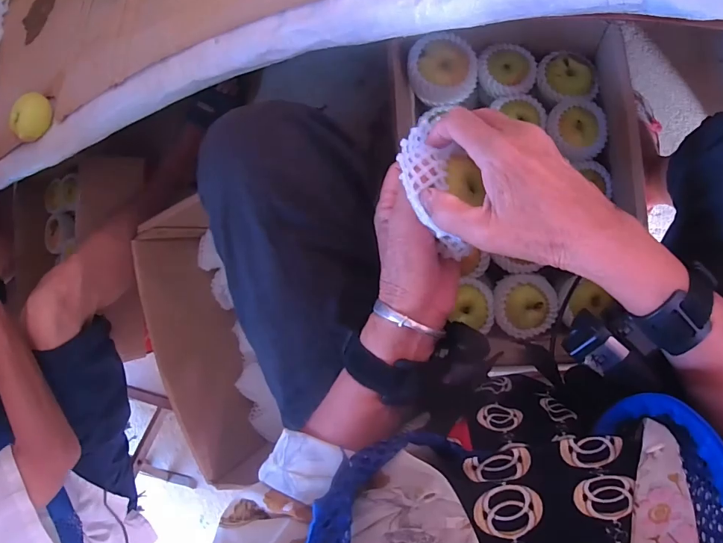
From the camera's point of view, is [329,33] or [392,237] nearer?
[392,237]

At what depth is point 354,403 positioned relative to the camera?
0.968 feet

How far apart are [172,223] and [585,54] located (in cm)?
63.3

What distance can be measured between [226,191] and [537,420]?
0.280 m

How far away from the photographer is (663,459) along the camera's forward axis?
0.625 feet

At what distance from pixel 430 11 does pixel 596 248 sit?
0.783 feet

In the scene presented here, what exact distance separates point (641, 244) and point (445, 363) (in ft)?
0.524

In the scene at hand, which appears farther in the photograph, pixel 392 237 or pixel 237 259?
pixel 237 259

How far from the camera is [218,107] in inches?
31.27

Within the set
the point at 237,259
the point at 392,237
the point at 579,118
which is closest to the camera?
the point at 392,237

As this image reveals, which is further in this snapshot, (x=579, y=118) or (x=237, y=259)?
(x=579, y=118)

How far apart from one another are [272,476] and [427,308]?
0.538 feet

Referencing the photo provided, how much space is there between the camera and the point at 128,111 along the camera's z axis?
435mm

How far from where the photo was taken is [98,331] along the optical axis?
59.5cm

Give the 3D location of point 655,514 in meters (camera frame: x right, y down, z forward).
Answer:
(0.136, 0.117, 0.163)

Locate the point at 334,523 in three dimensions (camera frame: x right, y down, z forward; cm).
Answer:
(-1.9, 12.0, 19.8)

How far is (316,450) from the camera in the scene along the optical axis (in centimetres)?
29.4

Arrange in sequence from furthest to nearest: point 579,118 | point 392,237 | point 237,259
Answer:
point 579,118, point 237,259, point 392,237

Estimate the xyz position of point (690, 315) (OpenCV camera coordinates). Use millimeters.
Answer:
(177, 21, 202)

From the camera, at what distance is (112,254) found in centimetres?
60.7

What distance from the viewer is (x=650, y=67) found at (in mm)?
607

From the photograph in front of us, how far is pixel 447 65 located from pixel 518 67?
99 mm

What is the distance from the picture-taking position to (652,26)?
2.011 ft
